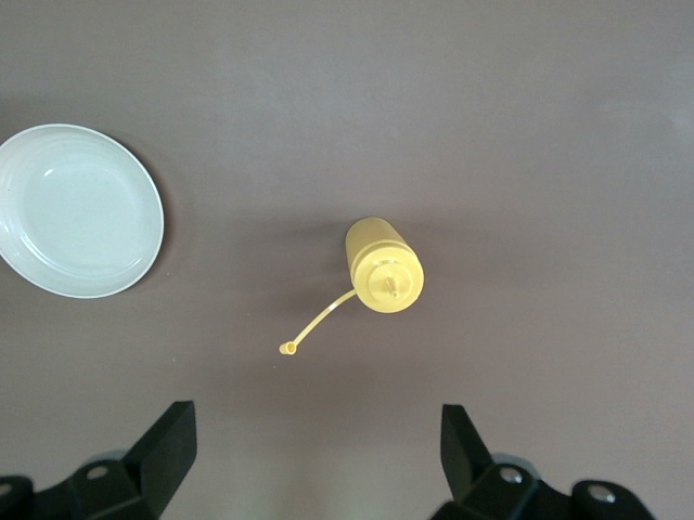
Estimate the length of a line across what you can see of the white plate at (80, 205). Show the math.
Physical size ≈ 19.7 cm
Edge pixels: (81, 127), (81, 297)
Apparent size = 297 − 127 = 170 px
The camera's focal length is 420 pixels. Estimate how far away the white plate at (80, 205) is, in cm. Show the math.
Distance from the camera = focal length × physical size ÷ apparent size = 420 × 19.7 ÷ 170 = 48.7 cm
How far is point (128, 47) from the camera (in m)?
0.456
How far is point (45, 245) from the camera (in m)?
0.498
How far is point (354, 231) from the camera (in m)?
0.487
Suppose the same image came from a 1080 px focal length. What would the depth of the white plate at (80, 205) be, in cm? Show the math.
Distance from the camera = focal length × physical size ÷ apparent size = 1080 × 19.7 ÷ 170 = 125.2 cm
